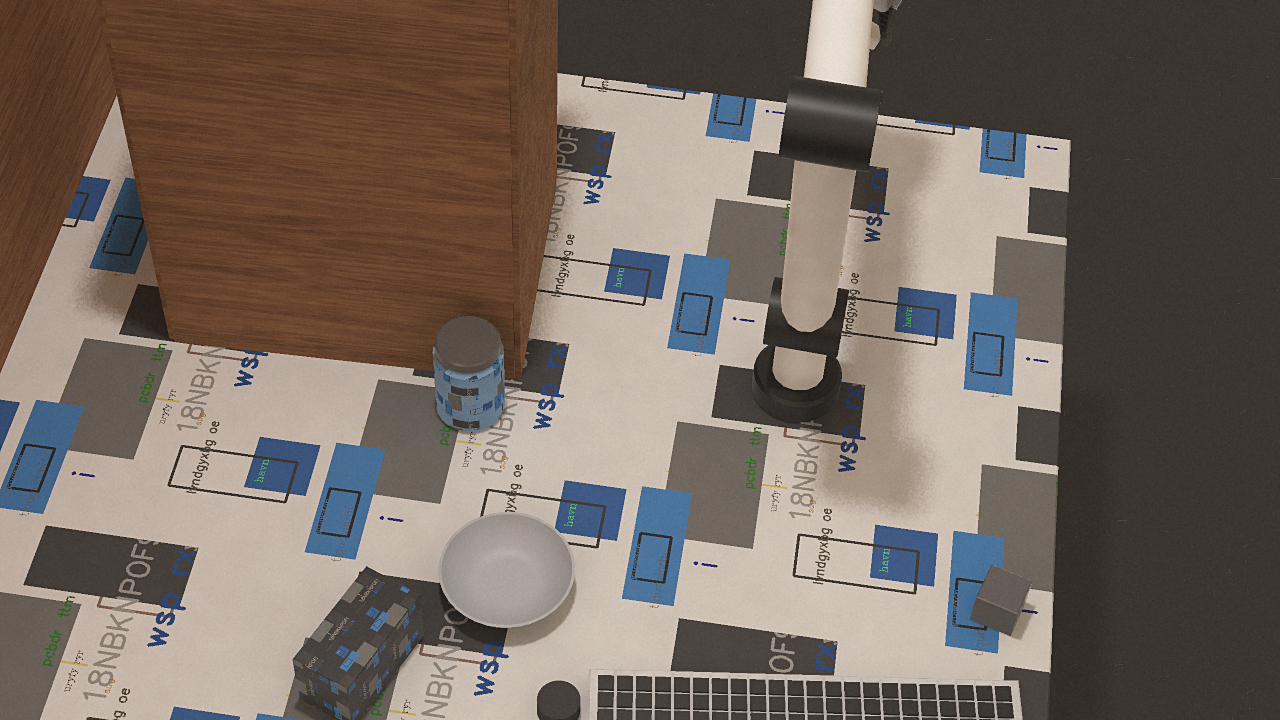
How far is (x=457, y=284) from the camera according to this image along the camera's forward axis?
2.321 meters

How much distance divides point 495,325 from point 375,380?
0.164 meters

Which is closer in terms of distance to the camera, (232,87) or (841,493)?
(232,87)

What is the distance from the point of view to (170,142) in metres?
2.197

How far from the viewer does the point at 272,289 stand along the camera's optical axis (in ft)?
7.754

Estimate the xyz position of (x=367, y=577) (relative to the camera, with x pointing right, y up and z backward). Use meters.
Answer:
(-0.272, -0.217, -2.183)

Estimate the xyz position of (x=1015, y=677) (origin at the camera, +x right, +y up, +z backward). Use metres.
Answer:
(0.382, -0.323, -2.229)

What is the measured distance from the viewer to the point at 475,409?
2358 millimetres

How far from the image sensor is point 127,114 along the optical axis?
2172mm

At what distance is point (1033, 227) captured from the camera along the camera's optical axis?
2609 mm

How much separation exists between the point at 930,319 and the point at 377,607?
74.9cm

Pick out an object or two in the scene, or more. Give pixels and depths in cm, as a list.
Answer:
- cap (558,701): 216.9 cm
- box (359,646): 213.4 cm

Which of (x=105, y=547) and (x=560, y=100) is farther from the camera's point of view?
(x=560, y=100)

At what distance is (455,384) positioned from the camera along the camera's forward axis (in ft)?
7.628

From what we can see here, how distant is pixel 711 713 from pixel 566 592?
19.4cm

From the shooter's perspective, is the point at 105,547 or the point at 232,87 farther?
the point at 105,547

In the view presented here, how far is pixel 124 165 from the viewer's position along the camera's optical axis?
8.594 ft

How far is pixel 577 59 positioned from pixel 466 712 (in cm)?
181.6
